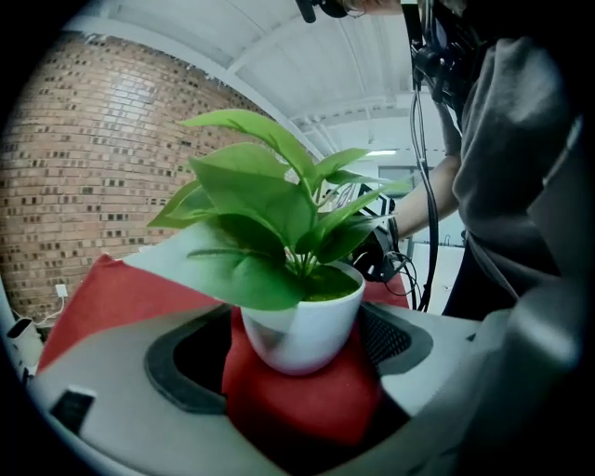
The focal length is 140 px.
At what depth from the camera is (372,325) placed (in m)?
0.108

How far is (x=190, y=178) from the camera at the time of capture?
4.160ft

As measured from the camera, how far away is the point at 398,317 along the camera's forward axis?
0.098 metres

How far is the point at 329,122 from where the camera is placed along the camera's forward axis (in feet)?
9.058

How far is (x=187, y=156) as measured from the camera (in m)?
1.184

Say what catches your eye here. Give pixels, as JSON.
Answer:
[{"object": "white flower pot", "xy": [306, 325]}]

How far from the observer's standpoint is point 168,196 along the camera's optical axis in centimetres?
110.8

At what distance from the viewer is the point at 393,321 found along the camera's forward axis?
9.7 centimetres

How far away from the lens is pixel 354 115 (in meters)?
2.488

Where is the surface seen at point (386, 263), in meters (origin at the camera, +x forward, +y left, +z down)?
(0.235, -0.162, 0.049)
